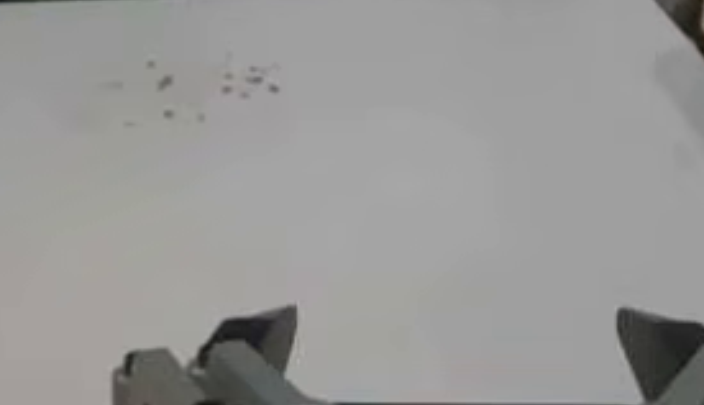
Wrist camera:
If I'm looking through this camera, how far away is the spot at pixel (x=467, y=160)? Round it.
About 17 in.
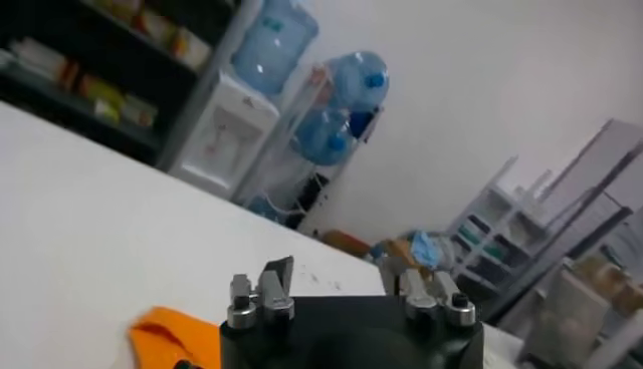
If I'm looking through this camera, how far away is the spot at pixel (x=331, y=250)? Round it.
About 30 in.
